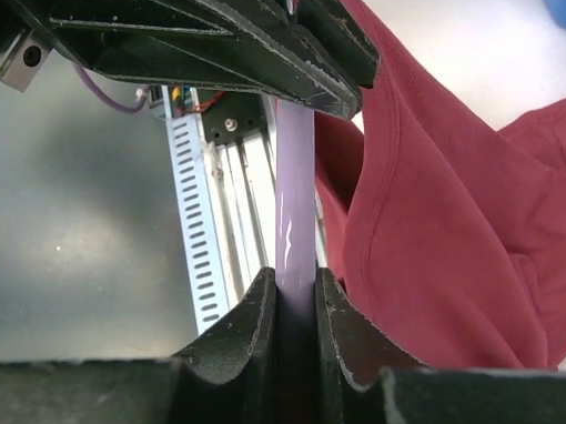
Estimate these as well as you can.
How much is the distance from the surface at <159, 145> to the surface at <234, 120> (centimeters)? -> 10.3 centimeters.
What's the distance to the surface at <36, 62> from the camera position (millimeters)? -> 126 millimeters.
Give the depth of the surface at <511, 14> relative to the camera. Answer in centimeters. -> 39.2 centimeters.
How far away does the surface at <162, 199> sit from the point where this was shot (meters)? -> 0.489 meters.
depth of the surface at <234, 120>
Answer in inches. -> 18.3 inches.
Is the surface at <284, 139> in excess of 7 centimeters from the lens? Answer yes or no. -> Yes.
